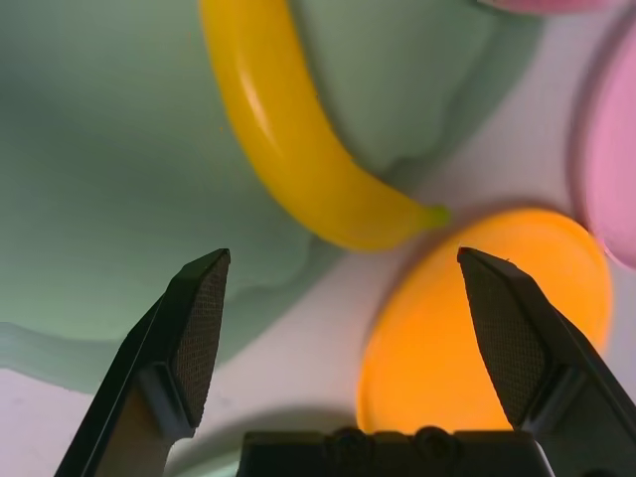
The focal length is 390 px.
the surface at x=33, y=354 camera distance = 18.3 centimeters
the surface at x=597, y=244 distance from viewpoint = 25.2 centimeters
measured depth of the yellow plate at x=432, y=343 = 24.6 centimeters
